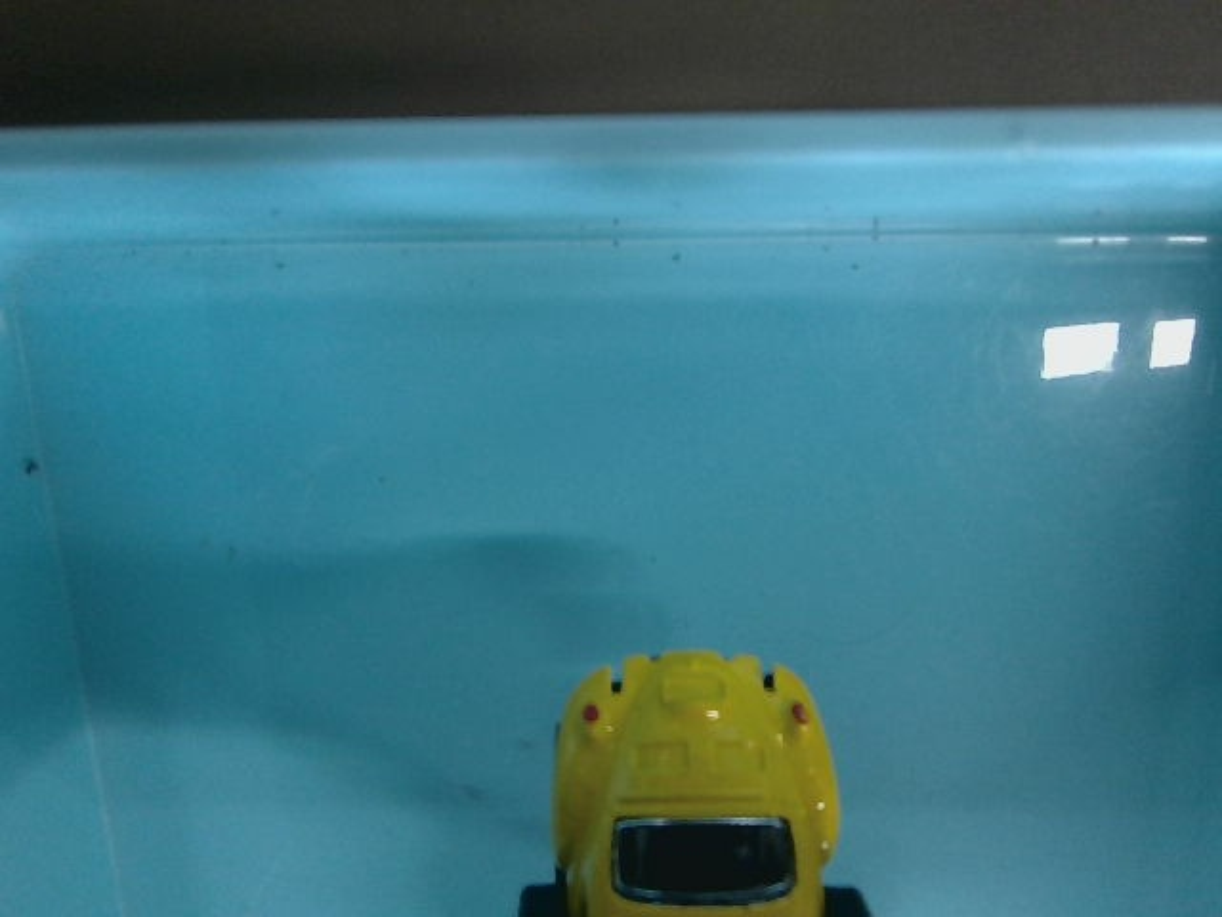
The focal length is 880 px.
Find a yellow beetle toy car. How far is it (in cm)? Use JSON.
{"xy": [694, 793], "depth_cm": 11.8}
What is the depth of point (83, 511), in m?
0.198
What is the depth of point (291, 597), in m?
0.201
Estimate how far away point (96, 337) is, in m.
0.189
